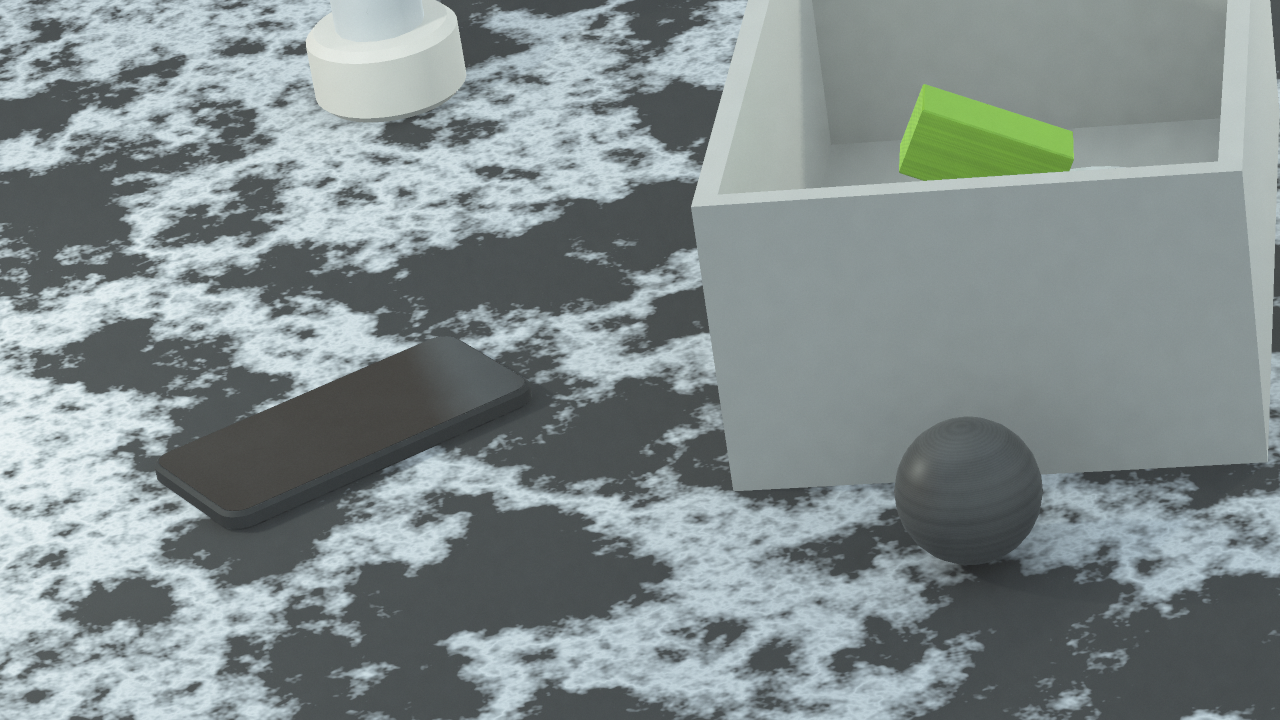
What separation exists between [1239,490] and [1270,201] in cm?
19.1

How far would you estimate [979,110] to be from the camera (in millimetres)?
1753

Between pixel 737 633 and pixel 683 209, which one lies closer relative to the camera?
pixel 737 633

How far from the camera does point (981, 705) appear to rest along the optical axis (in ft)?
5.258

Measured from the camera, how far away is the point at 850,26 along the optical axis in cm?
198.1

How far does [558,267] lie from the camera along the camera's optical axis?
1947mm

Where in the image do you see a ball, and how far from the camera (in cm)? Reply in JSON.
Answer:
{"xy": [968, 490], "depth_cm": 165.4}

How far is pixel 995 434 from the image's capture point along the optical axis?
166.6 cm

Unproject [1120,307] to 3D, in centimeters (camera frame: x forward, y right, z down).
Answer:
(170.0, 17.5, -1.9)

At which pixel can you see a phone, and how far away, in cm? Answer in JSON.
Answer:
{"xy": [341, 432], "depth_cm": 182.7}

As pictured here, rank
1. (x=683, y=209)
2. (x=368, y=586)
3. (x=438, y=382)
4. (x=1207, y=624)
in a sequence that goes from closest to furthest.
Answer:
1. (x=1207, y=624)
2. (x=368, y=586)
3. (x=438, y=382)
4. (x=683, y=209)

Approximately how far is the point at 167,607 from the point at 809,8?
414mm

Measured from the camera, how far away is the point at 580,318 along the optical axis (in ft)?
6.244

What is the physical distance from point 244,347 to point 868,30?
298mm

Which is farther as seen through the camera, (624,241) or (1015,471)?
(624,241)

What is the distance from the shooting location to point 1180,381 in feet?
5.614

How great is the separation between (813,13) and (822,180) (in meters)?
0.071

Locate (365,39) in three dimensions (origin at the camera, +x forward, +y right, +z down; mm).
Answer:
(2096, -123, -144)

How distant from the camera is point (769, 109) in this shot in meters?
1.844
